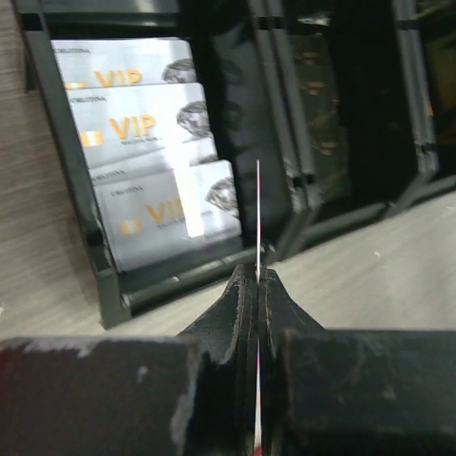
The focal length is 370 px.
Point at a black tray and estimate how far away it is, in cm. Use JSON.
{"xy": [224, 35], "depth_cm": 22.6}
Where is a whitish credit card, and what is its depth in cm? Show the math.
Pixel: (91, 64)
Edge pixels: (123, 39), (124, 85)
Apparent size = sqrt((124 - 123)**2 + (85 - 39)**2) = 46 px
Physical size ~ 2.7 cm
Depth = focal length * physical size / apparent size = 370 * 2.7 / 46 = 21.7 cm
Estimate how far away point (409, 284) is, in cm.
39.5
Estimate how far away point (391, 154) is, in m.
0.293
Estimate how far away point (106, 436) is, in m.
0.029
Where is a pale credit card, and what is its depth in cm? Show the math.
Pixel: (160, 218)
Edge pixels: (161, 174), (179, 253)
Apparent size = sqrt((179 - 161)**2 + (253 - 174)**2) = 81 px
Physical size ~ 5.2 cm
Depth = focal length * physical size / apparent size = 370 * 5.2 / 81 = 23.8 cm
